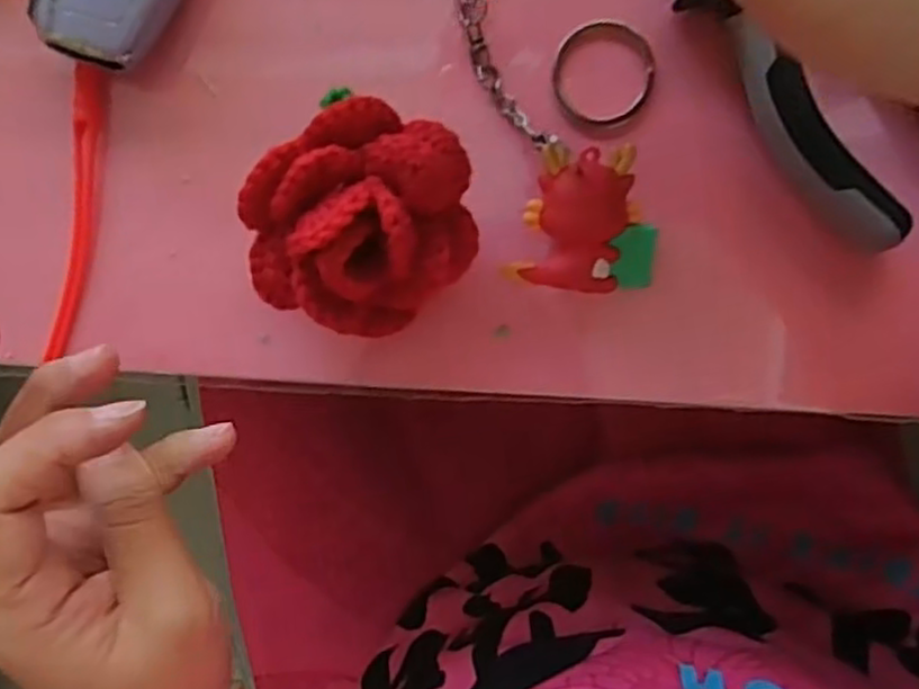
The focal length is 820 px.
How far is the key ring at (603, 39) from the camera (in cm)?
25.4
